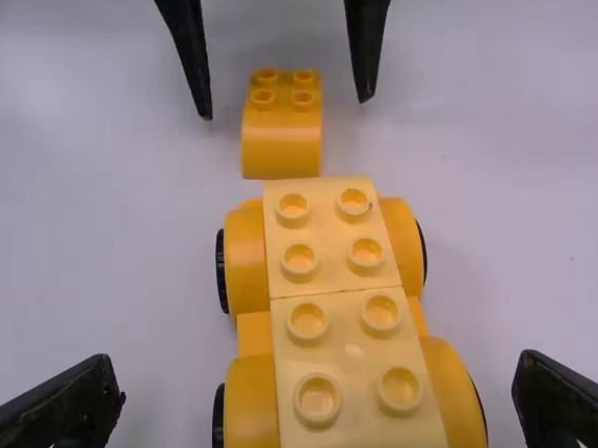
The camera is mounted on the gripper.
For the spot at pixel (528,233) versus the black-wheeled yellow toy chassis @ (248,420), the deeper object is the spot at pixel (528,233).
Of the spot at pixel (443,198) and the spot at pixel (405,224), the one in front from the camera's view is the spot at pixel (405,224).
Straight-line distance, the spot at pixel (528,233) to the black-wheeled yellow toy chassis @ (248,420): 127 mm.
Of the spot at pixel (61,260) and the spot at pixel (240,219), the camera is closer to the spot at pixel (240,219).
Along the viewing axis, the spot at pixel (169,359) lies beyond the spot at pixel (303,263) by 25 mm.
